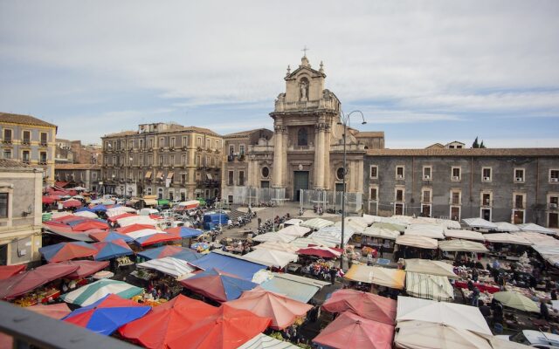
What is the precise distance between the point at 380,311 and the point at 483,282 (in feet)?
31.4

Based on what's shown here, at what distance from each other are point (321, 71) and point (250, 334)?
38.1 meters

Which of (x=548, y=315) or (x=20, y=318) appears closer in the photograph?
(x=20, y=318)

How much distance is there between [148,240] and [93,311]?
10.6 metres

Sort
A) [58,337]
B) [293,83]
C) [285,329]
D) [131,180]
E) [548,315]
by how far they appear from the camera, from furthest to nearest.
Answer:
[131,180] → [293,83] → [548,315] → [285,329] → [58,337]

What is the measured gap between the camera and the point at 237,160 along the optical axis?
48.5 m

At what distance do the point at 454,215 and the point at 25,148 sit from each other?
52.8 meters

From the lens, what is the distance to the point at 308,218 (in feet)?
112

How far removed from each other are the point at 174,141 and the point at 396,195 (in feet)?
110

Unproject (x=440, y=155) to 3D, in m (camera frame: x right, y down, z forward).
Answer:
(17.50, -2.04, 37.59)

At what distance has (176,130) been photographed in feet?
174

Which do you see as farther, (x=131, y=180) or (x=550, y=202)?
(x=131, y=180)

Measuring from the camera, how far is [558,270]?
1962 cm

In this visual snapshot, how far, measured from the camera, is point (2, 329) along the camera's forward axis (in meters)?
1.48

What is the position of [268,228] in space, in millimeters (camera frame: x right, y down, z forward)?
(-921, 4531, 29203)

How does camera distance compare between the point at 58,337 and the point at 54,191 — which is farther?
the point at 54,191

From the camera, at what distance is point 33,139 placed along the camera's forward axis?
149 feet

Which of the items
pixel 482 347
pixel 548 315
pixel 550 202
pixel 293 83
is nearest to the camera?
pixel 482 347

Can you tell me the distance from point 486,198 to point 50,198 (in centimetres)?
4595

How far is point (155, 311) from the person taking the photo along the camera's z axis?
10.2 metres

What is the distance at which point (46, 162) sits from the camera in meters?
46.7

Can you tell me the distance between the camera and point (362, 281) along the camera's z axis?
1411 cm

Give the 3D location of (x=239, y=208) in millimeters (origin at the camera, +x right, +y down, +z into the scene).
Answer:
(-4638, 3925, 40406)
